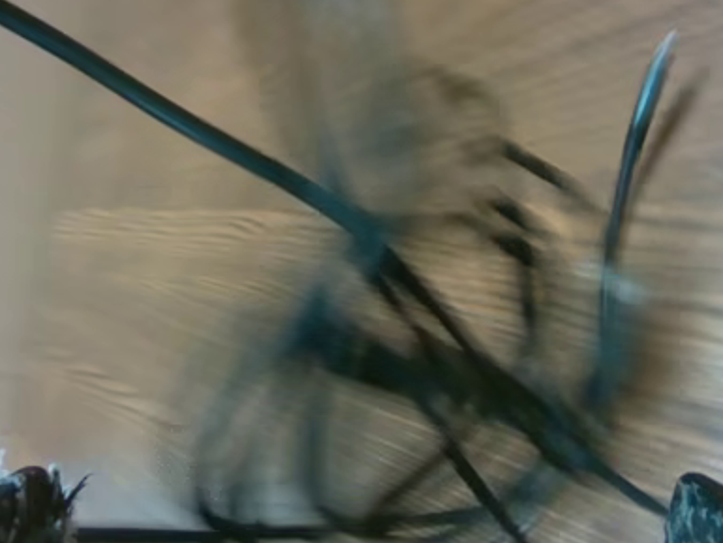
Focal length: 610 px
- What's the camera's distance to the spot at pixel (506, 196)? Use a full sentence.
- The spot at pixel (506, 196) sits 290 millimeters from the camera.
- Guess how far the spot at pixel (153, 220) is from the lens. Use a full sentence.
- Relative to the camera, the spot at pixel (153, 220) sits at a depth of 585 millimeters.
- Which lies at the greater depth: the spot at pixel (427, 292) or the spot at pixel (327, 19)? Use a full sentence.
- Between the spot at pixel (427, 292) and the spot at pixel (327, 19), the greater distance from the camera belongs to the spot at pixel (327, 19).
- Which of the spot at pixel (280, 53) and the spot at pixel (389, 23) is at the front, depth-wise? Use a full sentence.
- Of the spot at pixel (280, 53) and the spot at pixel (389, 23), the shallower in depth is the spot at pixel (389, 23).
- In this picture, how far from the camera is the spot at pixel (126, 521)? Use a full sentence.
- The spot at pixel (126, 521) lies at roughly 503 millimeters from the camera.
